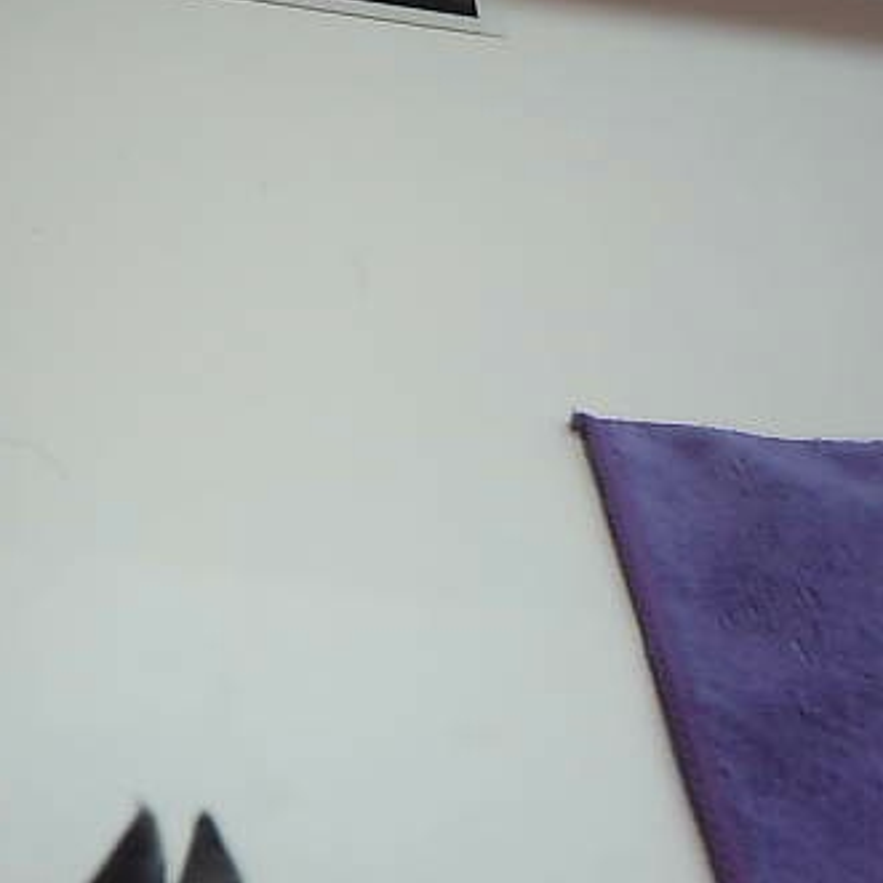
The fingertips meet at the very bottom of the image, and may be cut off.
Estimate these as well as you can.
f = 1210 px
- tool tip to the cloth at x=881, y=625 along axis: 15.0 cm
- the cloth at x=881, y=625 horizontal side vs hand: right
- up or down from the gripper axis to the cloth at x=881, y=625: down
